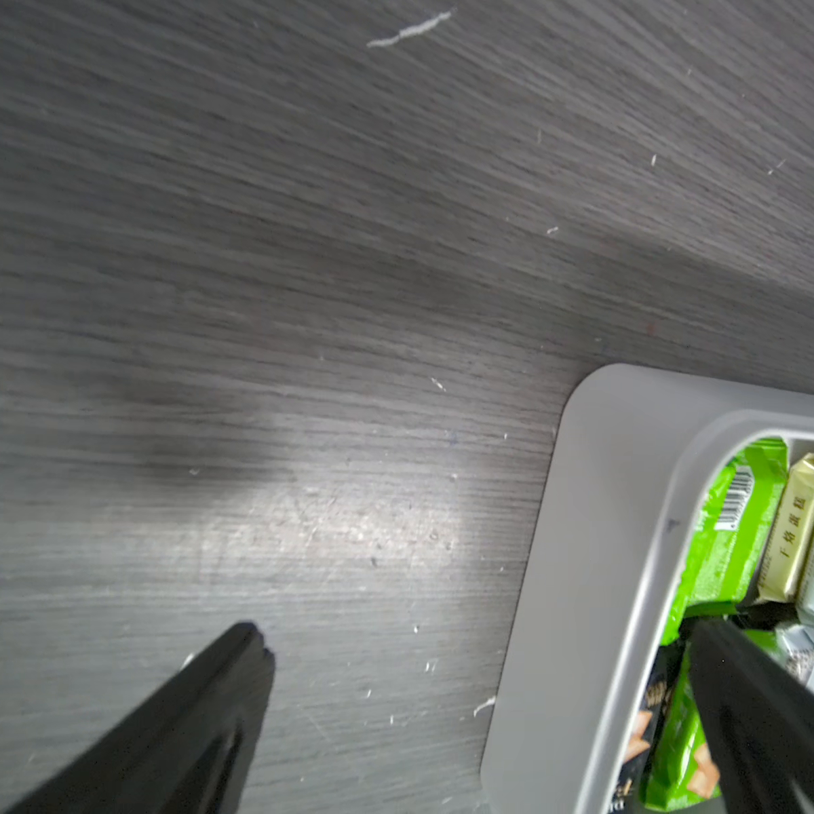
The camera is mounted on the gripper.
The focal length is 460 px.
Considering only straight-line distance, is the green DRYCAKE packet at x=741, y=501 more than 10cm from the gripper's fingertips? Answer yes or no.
yes

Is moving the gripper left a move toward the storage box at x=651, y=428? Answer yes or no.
no

